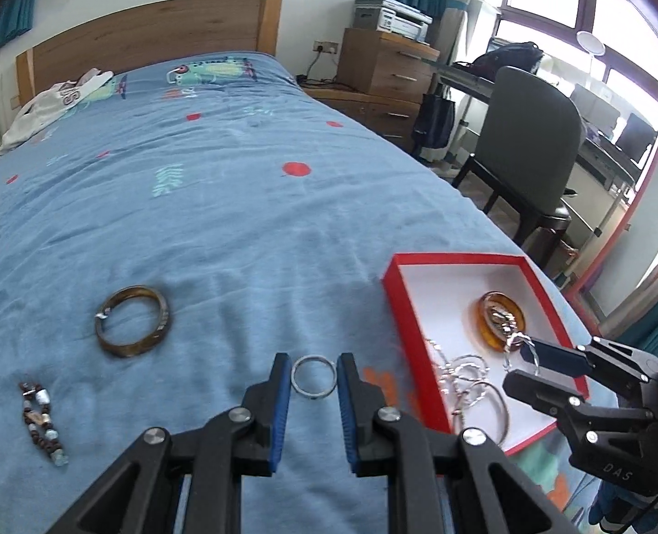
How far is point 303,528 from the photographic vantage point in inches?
4.93

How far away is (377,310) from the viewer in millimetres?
262

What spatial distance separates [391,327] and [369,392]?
0.168m

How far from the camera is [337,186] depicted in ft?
1.320

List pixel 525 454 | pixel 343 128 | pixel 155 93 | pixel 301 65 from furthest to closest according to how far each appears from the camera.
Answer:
pixel 301 65 → pixel 155 93 → pixel 343 128 → pixel 525 454

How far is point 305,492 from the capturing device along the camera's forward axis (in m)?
0.143

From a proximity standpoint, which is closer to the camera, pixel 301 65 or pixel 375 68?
pixel 375 68

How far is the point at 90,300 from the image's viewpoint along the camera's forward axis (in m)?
0.200

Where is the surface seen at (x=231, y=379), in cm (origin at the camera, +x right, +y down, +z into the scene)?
(-7.2, 8.2, 18.8)

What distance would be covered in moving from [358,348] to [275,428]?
0.165m

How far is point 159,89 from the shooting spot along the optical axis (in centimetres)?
80.2

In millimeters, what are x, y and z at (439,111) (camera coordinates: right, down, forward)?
(653, -917, 1385)

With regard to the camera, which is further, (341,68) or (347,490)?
(341,68)

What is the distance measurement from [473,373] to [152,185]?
0.470 meters

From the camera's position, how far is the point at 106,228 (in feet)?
0.880

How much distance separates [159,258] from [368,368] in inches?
9.01

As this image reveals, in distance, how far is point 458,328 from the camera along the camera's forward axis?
0.264 meters

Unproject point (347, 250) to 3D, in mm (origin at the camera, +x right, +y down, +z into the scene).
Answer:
(21, -18, 312)

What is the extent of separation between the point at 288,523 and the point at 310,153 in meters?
0.521

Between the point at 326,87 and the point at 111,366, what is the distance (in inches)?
66.75

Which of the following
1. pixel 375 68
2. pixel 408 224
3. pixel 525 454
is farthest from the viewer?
pixel 375 68

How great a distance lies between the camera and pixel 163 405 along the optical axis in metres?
0.163

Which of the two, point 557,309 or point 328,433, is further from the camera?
point 557,309
